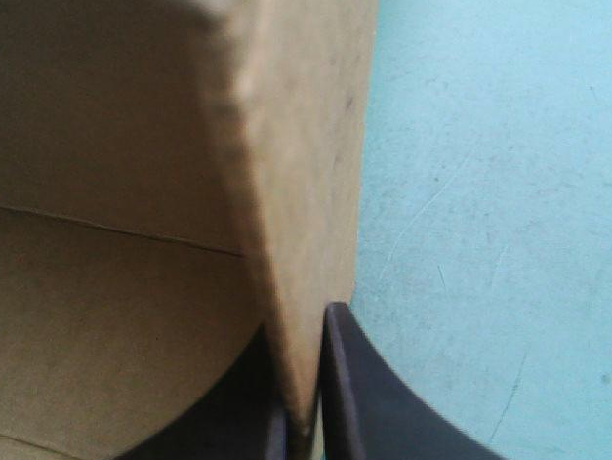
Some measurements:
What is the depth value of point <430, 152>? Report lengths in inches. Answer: 10.6 in.
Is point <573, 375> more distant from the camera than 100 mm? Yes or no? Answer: Yes.
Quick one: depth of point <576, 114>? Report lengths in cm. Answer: 28.0 cm.
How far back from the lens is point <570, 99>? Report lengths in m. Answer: 0.286 m.
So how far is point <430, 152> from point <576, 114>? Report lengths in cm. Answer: 9.0 cm.
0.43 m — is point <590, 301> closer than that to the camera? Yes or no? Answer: Yes.
